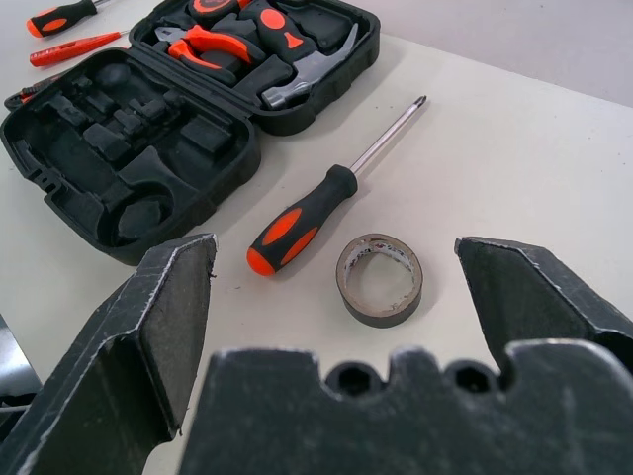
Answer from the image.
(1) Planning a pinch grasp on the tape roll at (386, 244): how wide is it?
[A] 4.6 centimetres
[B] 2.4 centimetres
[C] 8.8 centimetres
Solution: [A] 4.6 centimetres
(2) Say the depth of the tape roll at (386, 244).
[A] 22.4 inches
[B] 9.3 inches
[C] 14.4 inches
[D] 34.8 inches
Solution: [B] 9.3 inches
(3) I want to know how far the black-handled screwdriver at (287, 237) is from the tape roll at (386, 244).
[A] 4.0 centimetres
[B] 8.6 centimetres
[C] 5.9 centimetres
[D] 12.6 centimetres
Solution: [C] 5.9 centimetres
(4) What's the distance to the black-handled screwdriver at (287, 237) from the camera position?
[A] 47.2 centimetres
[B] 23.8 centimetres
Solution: [B] 23.8 centimetres
